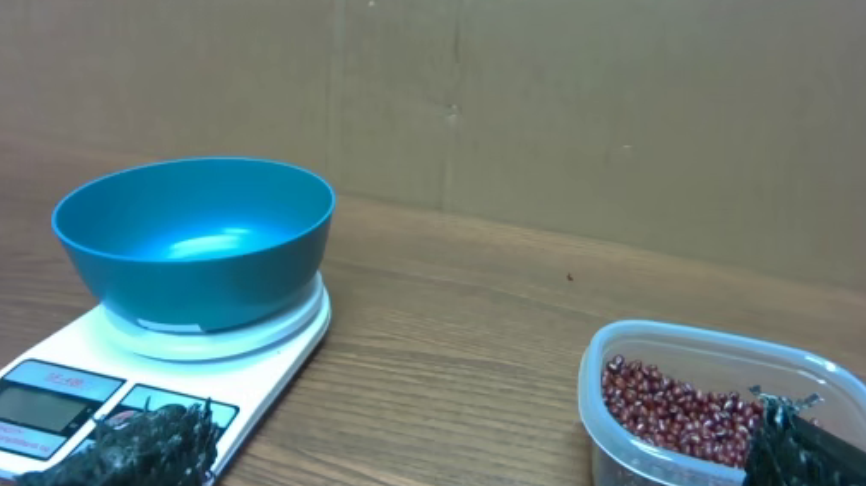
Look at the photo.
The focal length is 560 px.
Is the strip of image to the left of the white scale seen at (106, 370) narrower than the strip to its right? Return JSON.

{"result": "yes"}

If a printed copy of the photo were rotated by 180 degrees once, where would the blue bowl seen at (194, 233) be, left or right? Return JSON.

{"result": "right"}

